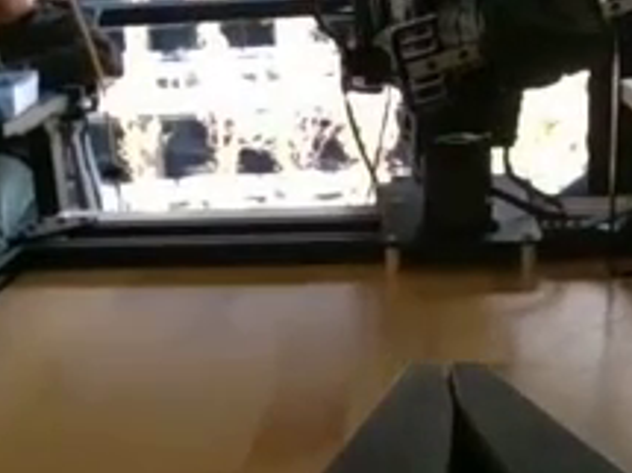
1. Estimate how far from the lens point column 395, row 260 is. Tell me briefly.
About 765 mm from the camera.
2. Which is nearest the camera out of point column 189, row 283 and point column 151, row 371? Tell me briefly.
Should be point column 151, row 371.
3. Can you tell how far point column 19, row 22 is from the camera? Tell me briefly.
Depth: 2525 mm.
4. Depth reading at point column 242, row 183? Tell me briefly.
Maybe 3451 mm.
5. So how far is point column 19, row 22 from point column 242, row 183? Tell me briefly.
Just about 1123 mm.
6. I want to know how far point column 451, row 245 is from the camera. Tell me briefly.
The depth is 742 mm.
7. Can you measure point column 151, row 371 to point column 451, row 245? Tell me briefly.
I'd say 263 mm.
